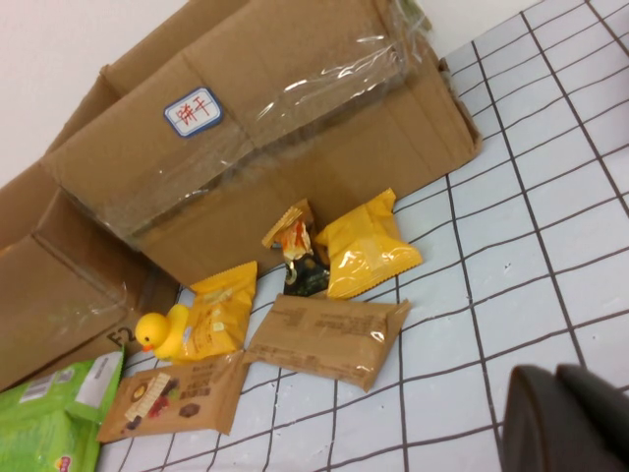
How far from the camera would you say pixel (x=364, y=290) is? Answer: That's 42.1 cm.
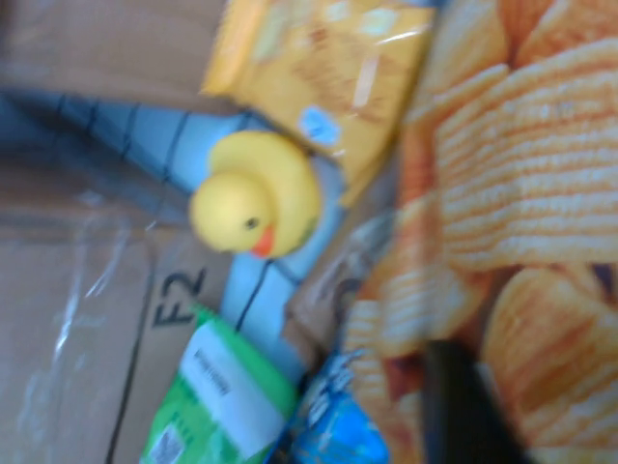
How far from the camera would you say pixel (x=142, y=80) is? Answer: That's 20.6 cm.
